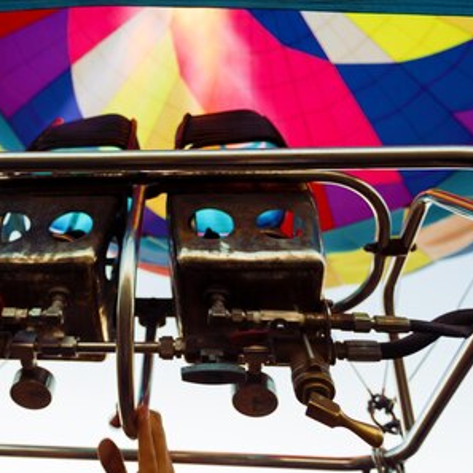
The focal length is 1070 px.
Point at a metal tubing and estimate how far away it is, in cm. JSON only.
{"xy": [169, 160], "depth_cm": 153.1}
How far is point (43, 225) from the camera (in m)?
1.895
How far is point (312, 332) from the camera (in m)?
1.715
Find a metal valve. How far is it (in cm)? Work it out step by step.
Location: (324, 394)
Edge pixels: (295, 362), (371, 446)
Apparent span = sqrt((371 - 295)^2 + (446 - 362)^2) = 113 px
Actual span: about 16.7 cm
Distance from the camera = focal length * actual span / apparent span = 1070 * 16.7 / 113 = 158.1 cm
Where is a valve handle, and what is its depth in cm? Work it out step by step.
Location: (341, 419)
Edge pixels: (308, 400), (383, 441)
Apparent span = sqrt((383 - 308)^2 + (441 - 400)^2) = 85 px
Actual span: about 12.1 cm
Distance from the camera = focal length * actual span / apparent span = 1070 * 12.1 / 85 = 152.3 cm
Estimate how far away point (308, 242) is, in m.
1.787
